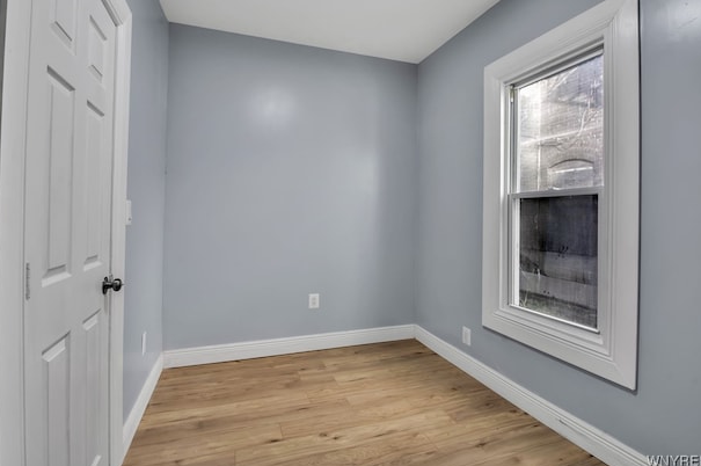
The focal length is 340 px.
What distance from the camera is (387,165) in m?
3.15

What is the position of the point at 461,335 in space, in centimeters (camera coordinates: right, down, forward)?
(85, 79, 264)

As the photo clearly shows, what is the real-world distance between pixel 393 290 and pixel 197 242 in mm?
1756

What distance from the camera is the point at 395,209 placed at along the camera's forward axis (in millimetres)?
3188

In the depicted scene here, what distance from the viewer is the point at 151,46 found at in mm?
1985

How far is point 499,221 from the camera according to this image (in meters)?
2.27

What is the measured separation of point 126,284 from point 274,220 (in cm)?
127

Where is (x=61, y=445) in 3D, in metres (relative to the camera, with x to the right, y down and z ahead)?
(-0.91, 0.67, 1.06)

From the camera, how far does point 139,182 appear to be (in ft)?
6.02

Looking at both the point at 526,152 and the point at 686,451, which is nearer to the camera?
the point at 686,451

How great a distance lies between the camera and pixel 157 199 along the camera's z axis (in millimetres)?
2265

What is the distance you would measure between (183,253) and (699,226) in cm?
291

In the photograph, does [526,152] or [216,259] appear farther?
[216,259]

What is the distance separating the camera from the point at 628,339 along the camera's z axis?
155 centimetres

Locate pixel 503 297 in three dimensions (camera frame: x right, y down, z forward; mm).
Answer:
(1012, 426, 2271)

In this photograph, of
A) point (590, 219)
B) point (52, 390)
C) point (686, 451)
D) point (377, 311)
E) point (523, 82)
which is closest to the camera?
point (52, 390)

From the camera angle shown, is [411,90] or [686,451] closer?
[686,451]

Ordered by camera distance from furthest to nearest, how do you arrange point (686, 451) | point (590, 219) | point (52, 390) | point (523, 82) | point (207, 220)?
point (207, 220) > point (523, 82) > point (590, 219) > point (686, 451) > point (52, 390)

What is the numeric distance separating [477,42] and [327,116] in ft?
4.19

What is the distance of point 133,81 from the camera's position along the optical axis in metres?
1.67

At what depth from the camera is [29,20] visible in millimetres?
825

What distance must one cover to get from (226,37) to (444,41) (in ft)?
5.77

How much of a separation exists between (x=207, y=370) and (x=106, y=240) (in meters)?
1.50
